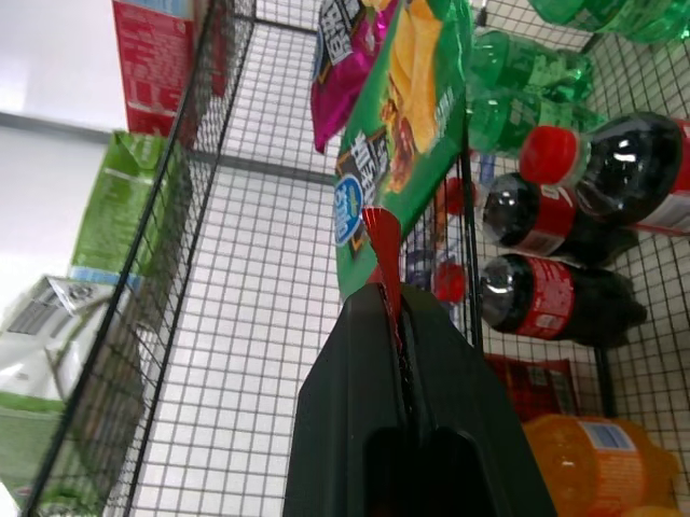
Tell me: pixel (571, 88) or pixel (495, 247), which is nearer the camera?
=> pixel (495, 247)
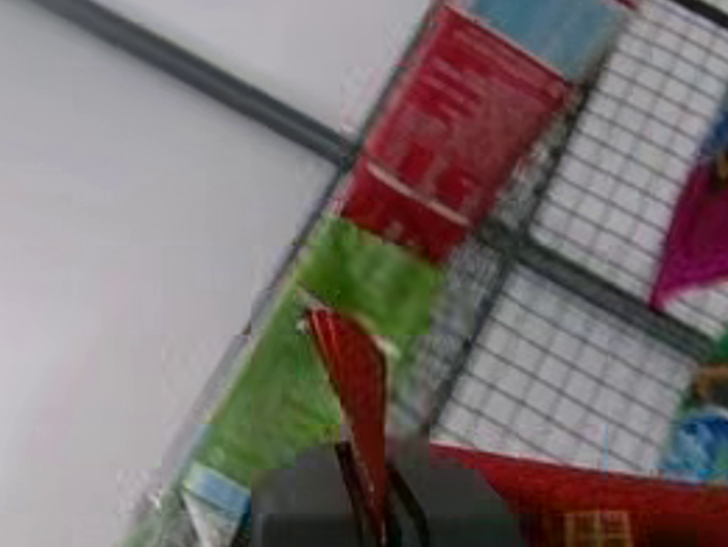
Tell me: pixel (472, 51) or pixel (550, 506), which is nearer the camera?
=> pixel (550, 506)
